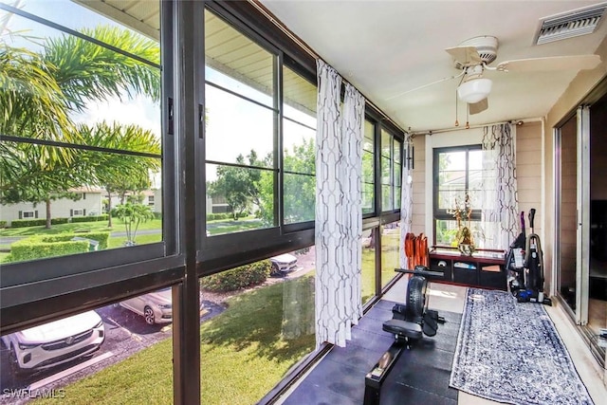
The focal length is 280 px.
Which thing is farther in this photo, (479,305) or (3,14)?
(479,305)

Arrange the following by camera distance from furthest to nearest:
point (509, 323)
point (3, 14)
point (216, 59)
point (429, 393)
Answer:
1. point (509, 323)
2. point (429, 393)
3. point (216, 59)
4. point (3, 14)

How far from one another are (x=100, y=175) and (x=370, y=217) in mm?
3018

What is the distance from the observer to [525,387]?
204 centimetres

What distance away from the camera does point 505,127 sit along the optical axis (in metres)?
4.53

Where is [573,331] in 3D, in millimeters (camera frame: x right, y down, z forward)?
(2691, 1286, 2834)

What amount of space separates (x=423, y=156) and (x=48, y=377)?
5548 mm

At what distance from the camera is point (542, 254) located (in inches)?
149

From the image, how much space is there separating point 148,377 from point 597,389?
9.63 ft

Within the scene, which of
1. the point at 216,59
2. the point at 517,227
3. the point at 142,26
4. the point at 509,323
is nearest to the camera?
the point at 142,26

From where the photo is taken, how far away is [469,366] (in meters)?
2.31

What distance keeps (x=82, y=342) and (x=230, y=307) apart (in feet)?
2.69

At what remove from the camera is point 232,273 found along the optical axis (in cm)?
182

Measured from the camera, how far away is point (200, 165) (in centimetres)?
140

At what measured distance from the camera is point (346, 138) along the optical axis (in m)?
2.65

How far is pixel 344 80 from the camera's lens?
2.77m

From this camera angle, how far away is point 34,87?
0.93 metres

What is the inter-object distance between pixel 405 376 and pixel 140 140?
2406 mm

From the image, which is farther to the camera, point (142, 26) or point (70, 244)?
point (142, 26)

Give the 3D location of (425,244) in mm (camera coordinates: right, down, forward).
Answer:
(1930, 661, 4500)

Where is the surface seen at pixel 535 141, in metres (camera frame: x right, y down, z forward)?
(3.64, -0.95, 4.46)

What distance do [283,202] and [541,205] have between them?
14.8 ft

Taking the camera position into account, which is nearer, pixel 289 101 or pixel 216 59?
pixel 216 59
